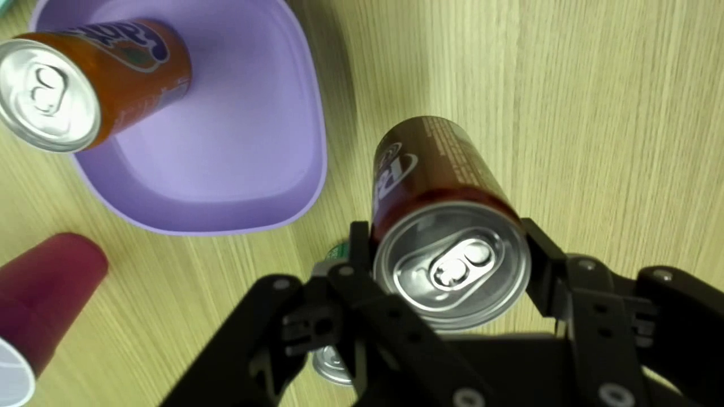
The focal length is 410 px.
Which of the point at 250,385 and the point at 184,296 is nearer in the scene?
the point at 250,385

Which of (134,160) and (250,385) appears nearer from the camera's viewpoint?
(250,385)

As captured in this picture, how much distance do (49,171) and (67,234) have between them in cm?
5.9

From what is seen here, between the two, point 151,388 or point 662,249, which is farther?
point 151,388

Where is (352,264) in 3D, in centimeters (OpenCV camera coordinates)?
(-0.4, 2.0, 12.6)

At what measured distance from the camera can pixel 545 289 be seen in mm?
137

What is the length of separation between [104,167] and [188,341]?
0.671 feet

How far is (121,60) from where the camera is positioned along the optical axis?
0.214 metres

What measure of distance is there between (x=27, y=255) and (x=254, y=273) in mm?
176

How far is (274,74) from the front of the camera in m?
0.289

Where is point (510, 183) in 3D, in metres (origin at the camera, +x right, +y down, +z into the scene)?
(0.114, -0.012, 0.326)

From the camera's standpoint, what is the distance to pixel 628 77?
11.22 inches

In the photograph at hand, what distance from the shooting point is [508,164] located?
1.045 ft

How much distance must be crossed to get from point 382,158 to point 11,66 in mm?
173

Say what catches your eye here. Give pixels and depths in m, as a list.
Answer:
- Fanta can (141,73): 0.225 m
- plate (226,124): 0.308 m

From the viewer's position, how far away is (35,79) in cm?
19.0

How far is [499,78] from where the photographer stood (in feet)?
0.944

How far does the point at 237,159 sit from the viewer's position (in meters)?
0.321
